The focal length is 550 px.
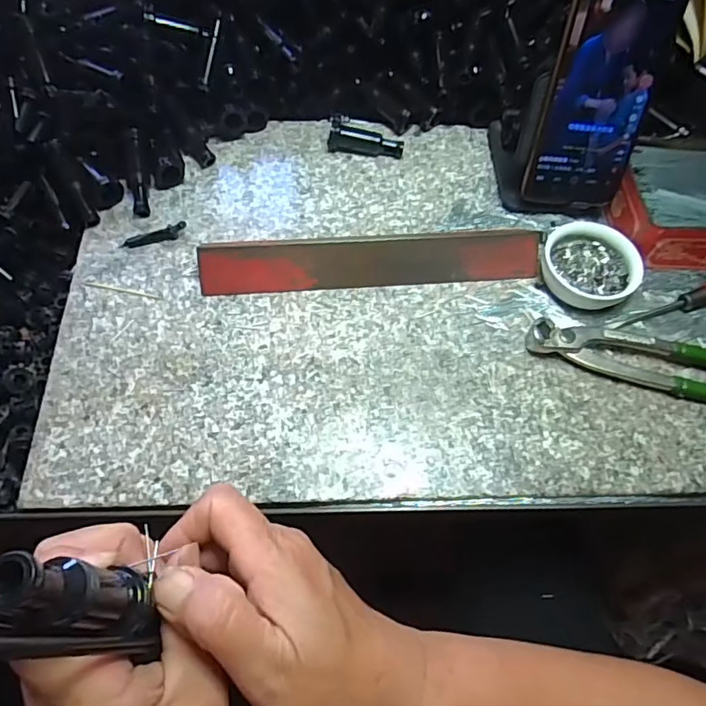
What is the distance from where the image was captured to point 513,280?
441mm

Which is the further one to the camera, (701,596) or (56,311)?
(701,596)

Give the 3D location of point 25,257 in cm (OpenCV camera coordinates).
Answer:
(-25.3, -7.3, 42.2)

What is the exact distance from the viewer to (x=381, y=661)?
213 mm

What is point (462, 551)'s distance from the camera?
60.1cm

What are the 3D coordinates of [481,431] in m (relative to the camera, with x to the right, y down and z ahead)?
(0.088, 0.054, 0.374)

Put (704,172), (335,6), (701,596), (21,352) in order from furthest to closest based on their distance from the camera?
(701,596)
(335,6)
(704,172)
(21,352)

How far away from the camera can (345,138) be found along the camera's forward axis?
1.611 ft

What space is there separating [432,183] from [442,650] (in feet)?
1.24

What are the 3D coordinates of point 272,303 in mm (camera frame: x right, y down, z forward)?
(-61, -38, 417)

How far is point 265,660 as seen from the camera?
19.0 cm

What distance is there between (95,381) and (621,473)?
364mm

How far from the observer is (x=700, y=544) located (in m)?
0.80

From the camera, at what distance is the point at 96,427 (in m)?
0.36

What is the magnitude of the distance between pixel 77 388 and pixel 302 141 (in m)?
0.29

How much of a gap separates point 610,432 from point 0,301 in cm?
45.5

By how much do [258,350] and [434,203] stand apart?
20.6cm

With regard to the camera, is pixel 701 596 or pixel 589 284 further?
pixel 701 596

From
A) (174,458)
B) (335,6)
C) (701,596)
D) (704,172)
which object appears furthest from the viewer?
(701,596)

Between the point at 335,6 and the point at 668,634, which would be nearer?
the point at 335,6

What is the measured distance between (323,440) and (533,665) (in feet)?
0.58

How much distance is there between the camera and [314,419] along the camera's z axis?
37.2 centimetres

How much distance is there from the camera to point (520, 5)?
534mm
